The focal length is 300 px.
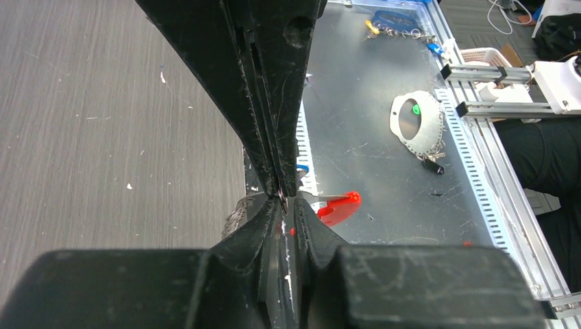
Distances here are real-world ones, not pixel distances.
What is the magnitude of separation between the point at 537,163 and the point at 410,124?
0.371 m

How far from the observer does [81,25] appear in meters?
0.606

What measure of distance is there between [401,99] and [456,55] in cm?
25.3

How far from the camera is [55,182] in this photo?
0.469m

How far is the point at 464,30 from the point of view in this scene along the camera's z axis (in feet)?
7.527

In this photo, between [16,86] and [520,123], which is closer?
[16,86]

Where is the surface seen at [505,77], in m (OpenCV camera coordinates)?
(0.560, -0.230, 0.759)

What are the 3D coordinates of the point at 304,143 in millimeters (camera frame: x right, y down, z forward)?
(28, -45, 582)

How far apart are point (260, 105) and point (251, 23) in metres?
0.028

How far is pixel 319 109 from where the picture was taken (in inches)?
24.62

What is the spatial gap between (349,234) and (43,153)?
531 millimetres

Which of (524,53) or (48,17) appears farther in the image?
(524,53)

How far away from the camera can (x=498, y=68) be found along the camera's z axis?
756mm

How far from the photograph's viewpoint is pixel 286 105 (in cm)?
10.0

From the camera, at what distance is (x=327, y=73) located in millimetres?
673

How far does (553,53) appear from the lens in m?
2.309

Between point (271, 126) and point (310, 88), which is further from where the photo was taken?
point (310, 88)
